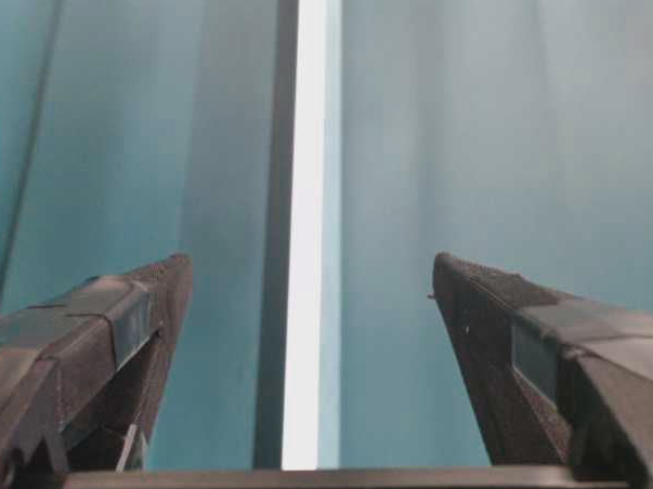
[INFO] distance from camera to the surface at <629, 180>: 0.439 m
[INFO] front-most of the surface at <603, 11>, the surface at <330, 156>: the surface at <330, 156>
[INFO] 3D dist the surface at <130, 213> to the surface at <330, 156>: 0.127 m
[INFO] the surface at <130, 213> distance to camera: 0.410 m
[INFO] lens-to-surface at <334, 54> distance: 0.467 m
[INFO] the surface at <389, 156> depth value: 0.436 m
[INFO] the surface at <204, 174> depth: 0.421 m
